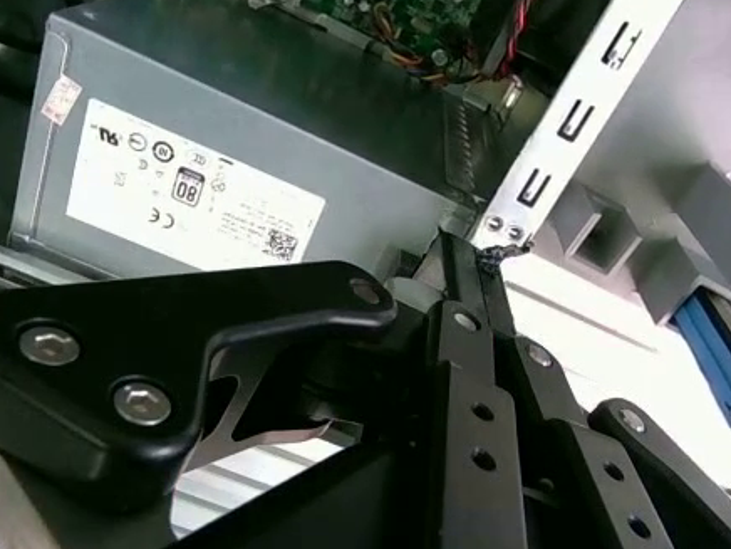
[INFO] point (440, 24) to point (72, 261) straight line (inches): 8
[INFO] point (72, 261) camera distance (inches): 9
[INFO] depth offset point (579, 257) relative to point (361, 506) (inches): 10
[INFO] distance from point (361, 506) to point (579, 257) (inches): 11
